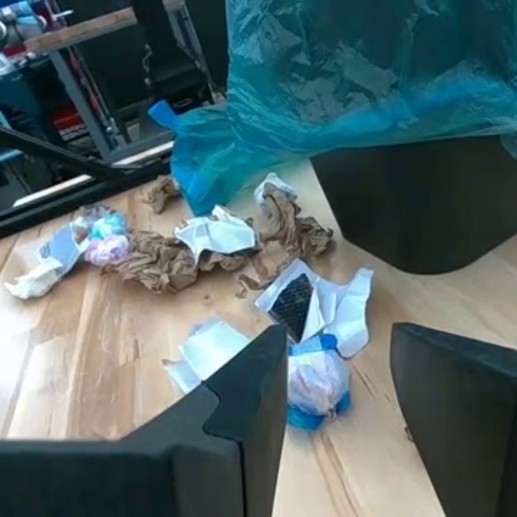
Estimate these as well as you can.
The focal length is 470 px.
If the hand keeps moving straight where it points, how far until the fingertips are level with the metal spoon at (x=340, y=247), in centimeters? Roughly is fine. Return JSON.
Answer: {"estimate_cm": null}
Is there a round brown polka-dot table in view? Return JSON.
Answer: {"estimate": false}
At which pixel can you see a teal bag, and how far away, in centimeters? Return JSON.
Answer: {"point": [410, 65], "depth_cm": 25}
